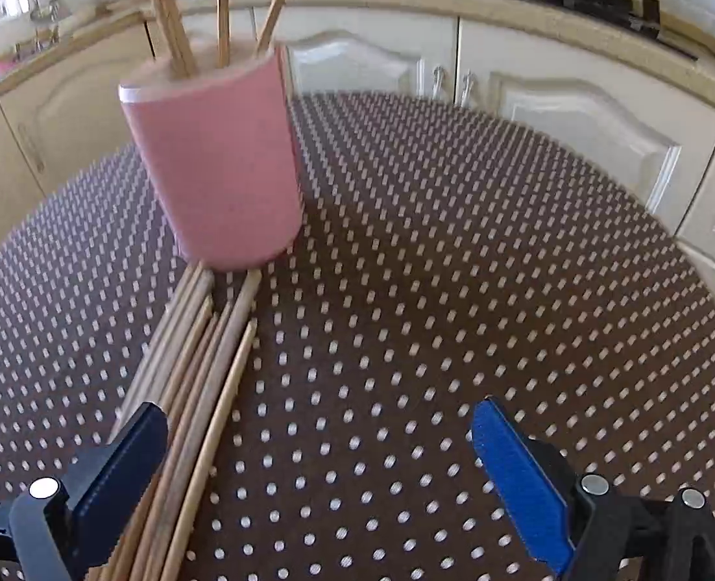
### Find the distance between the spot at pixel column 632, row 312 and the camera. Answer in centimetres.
about 19.6 cm

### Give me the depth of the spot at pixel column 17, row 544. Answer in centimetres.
about 4.0 cm

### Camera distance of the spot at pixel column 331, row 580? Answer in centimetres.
about 12.1 cm

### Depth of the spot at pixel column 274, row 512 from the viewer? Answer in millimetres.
about 139 mm

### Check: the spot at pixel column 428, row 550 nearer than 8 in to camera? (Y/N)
Y

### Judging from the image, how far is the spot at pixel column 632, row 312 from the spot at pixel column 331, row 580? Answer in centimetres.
about 20.9 cm

